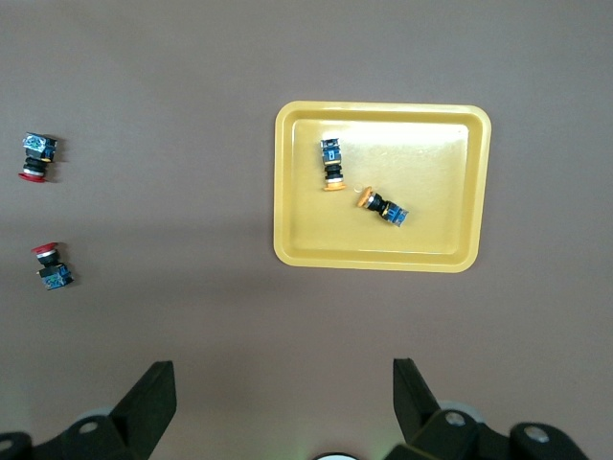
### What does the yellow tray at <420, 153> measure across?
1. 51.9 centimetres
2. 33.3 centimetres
2

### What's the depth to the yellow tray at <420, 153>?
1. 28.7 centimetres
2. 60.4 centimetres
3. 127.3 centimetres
2

